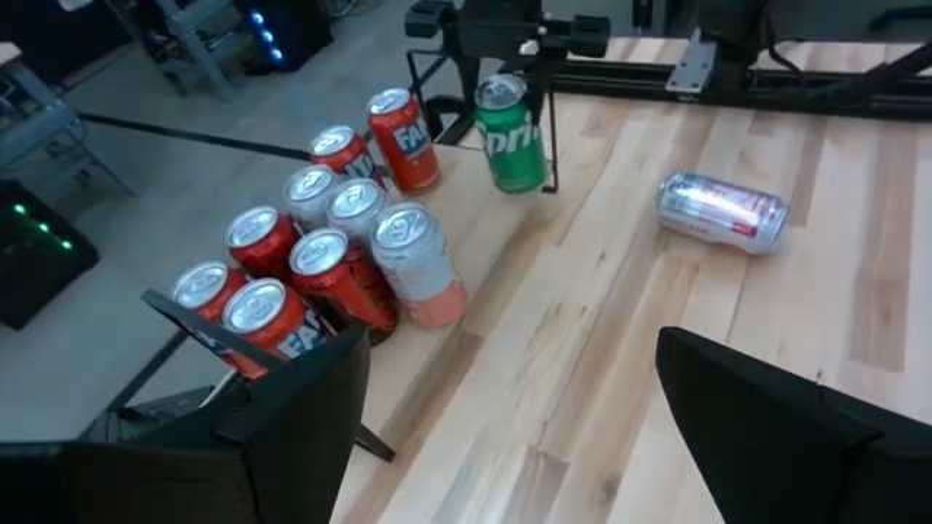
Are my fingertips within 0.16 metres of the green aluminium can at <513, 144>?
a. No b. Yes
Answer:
a
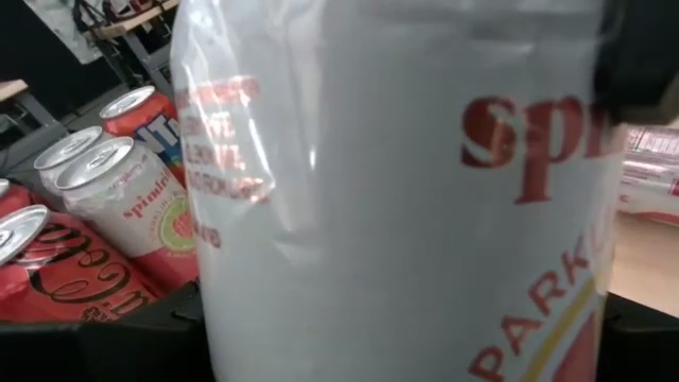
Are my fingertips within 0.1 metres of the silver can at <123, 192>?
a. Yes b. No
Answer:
b
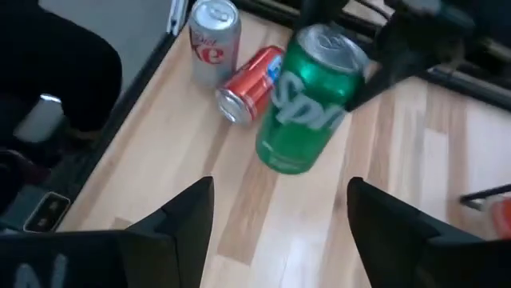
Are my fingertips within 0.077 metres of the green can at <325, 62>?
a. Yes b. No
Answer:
b
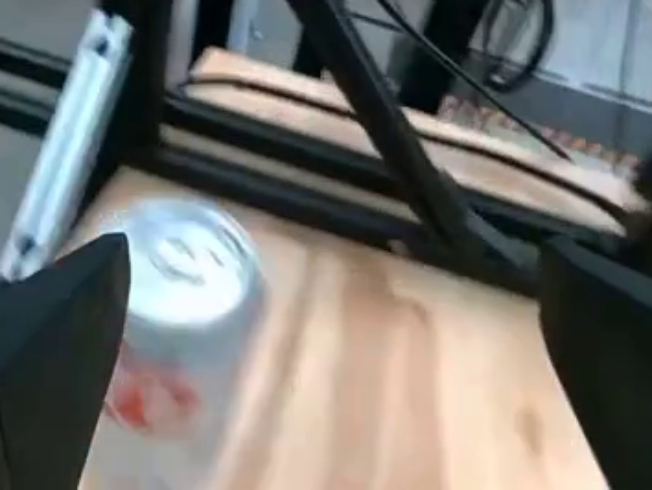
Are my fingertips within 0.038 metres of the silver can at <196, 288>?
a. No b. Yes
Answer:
a
